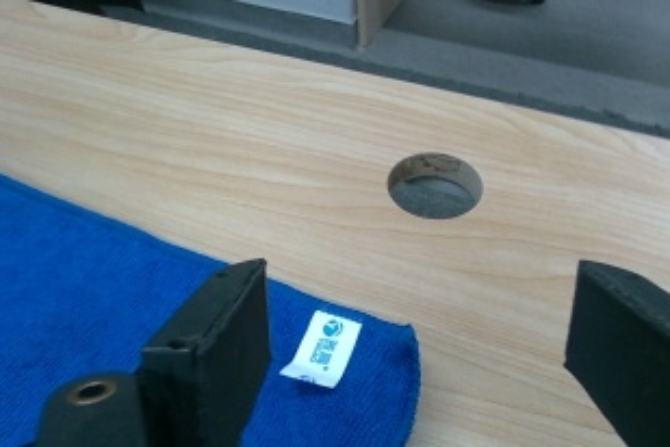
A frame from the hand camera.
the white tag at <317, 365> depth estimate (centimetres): 18.3
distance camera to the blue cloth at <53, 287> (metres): 0.208
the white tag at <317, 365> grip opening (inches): 0.8
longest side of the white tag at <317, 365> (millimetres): 29
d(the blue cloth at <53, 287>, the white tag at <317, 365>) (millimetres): 127
